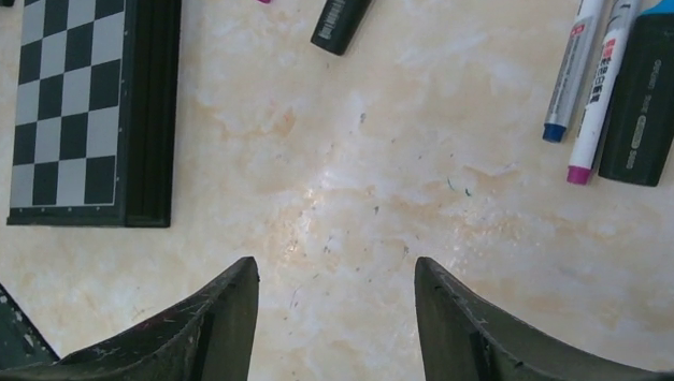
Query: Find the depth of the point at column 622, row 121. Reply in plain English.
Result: The depth of the point at column 622, row 121 is 20.3cm.
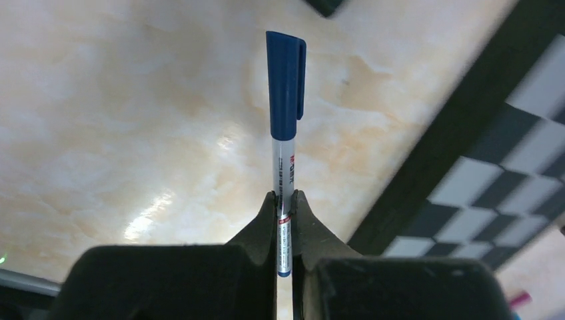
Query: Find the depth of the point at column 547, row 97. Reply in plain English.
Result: The depth of the point at column 547, row 97 is 15.3cm.
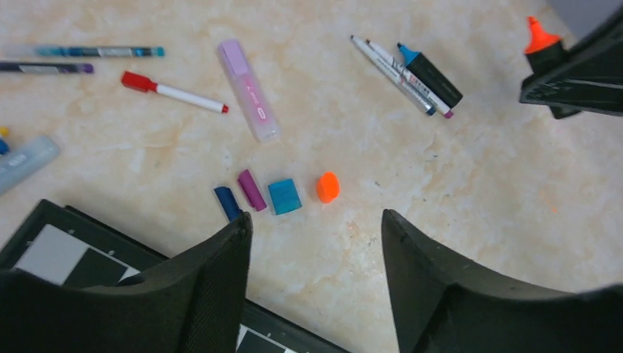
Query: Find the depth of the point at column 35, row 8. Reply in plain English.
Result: The depth of the point at column 35, row 8 is 34.4cm.
